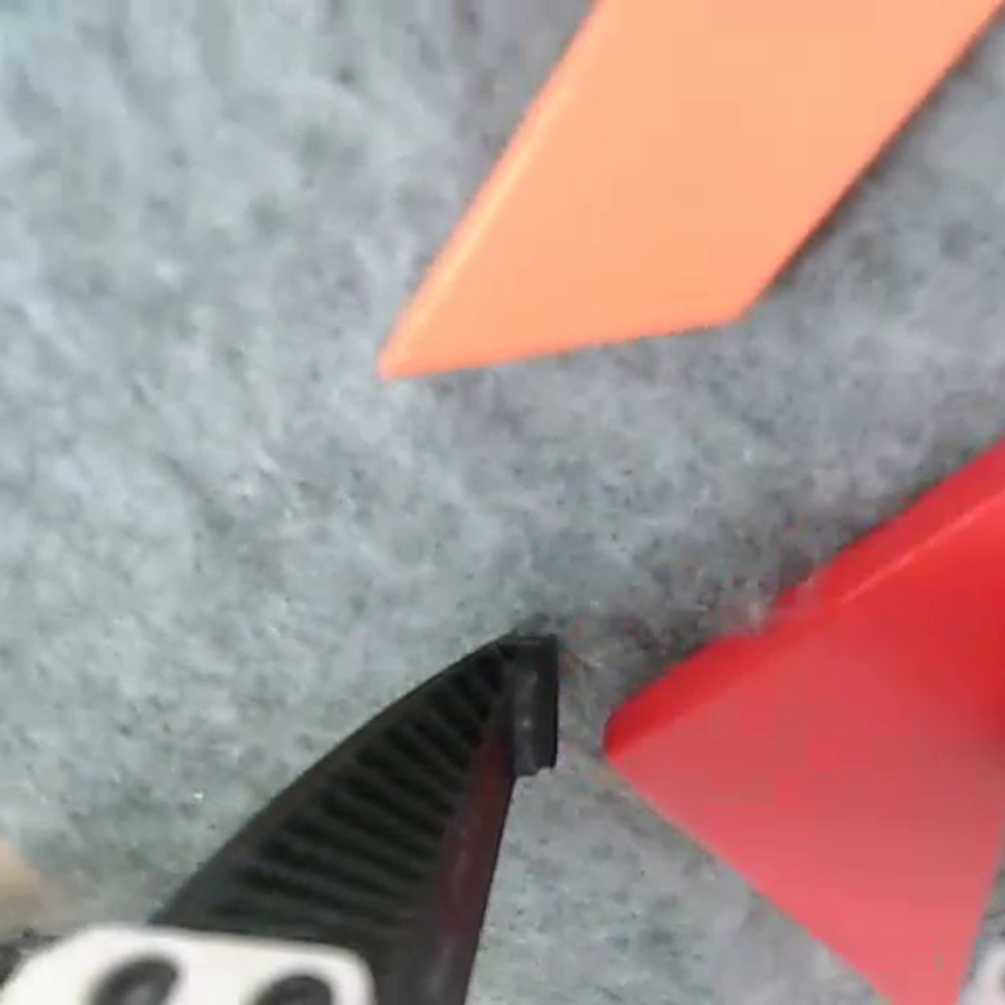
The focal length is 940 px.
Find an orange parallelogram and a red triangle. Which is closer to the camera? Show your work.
Orange parallelogram: at (698, 130), depth ≈ 8.0 cm
Red triangle: at (838, 748), depth ≈ 11.3 cm
Compare the depths: 8.0 < 11.3
Closer: orange parallelogram
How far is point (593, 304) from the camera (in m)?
0.088
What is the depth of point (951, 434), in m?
0.100
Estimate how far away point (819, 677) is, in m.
0.108
